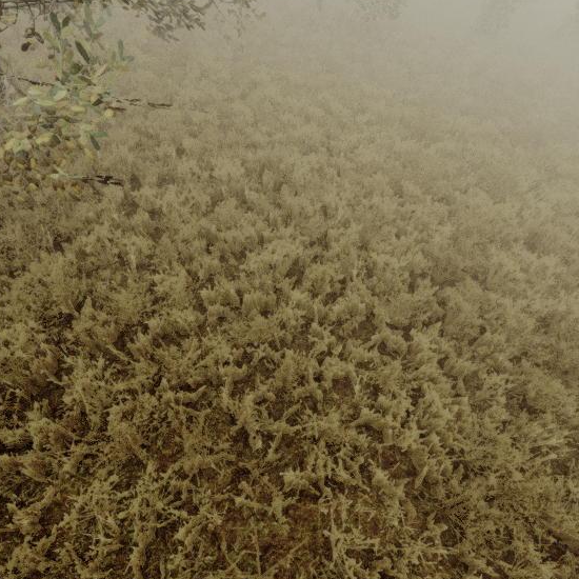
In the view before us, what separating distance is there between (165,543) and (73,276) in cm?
341

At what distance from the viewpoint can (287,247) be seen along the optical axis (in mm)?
4782

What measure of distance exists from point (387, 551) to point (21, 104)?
5.27 meters

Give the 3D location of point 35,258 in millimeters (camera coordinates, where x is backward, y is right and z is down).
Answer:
(-4587, -3434, -417)

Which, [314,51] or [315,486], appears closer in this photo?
[315,486]

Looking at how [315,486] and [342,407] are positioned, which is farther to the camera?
[342,407]

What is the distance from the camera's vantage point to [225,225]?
18.3 feet

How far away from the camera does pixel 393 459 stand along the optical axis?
373 cm

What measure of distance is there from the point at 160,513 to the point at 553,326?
578 cm

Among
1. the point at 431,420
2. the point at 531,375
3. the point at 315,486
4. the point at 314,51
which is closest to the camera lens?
the point at 315,486

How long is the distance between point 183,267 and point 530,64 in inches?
668

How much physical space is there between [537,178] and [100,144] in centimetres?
951

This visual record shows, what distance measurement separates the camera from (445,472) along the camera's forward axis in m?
3.61

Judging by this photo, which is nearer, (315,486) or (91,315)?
(315,486)

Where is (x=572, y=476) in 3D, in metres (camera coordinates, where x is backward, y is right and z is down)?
(-3.73, 3.17, 2.09)

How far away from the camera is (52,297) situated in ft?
14.1

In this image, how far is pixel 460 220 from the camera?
19.7 feet

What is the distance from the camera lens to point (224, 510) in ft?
10.3

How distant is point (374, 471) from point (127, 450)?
261cm

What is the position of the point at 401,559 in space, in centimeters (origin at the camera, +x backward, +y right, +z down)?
(-301, 101, 244)

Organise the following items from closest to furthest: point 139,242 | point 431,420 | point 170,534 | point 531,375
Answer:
1. point 170,534
2. point 431,420
3. point 531,375
4. point 139,242

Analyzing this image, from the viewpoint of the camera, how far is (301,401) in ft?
12.3

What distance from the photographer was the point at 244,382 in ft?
13.6
